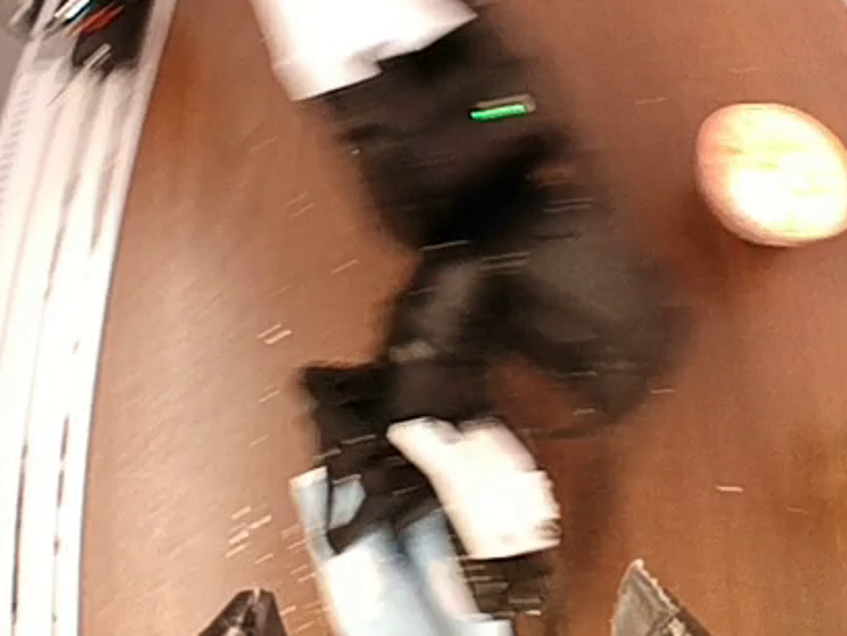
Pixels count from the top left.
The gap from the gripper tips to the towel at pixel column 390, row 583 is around 29.0 centimeters.
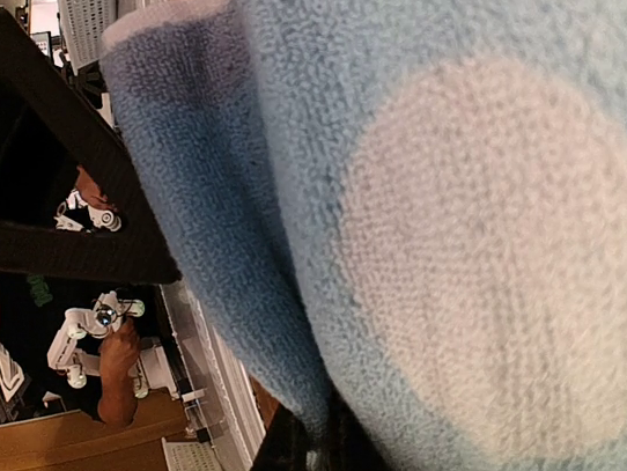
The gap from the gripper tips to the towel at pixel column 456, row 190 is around 7.3 centimeters.
